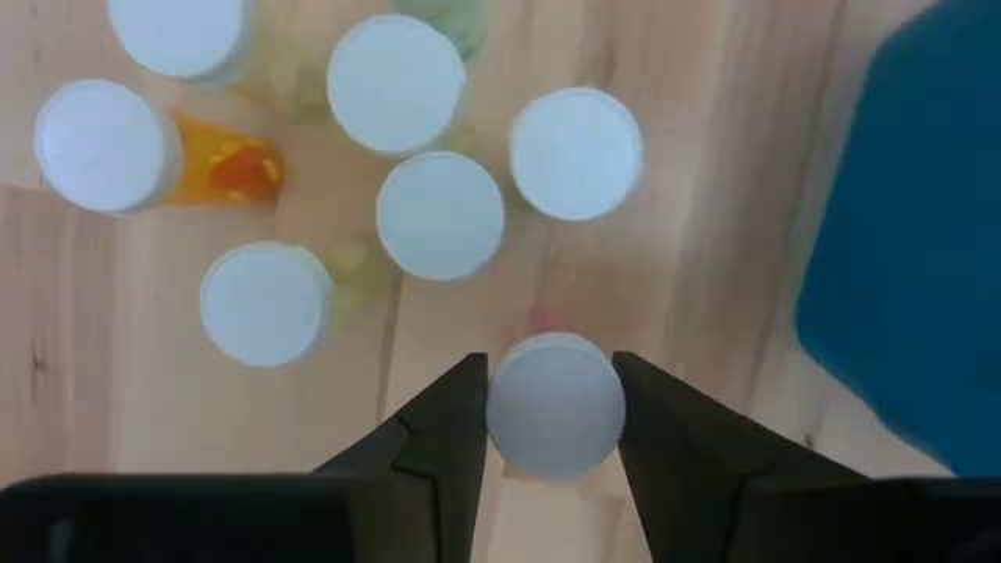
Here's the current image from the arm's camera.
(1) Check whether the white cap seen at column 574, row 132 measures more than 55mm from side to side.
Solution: no
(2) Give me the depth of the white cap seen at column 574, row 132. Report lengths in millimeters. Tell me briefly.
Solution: Somewhere near 101mm.
